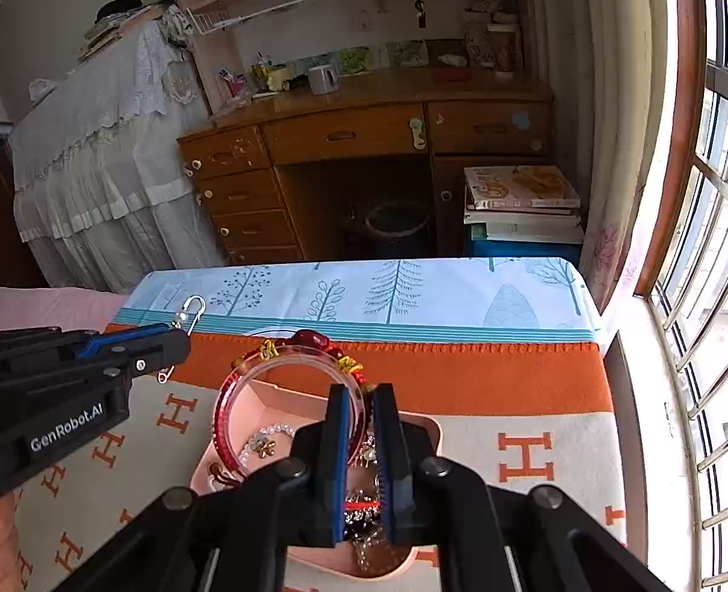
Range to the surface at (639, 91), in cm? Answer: 34.5 cm
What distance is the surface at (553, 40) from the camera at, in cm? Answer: 69.0 cm
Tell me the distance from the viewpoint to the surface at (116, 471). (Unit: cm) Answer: 30.1 cm
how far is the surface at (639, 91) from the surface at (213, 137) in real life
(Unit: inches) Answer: 44.8 in
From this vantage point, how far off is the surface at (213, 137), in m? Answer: 1.043 m
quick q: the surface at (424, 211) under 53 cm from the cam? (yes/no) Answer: no
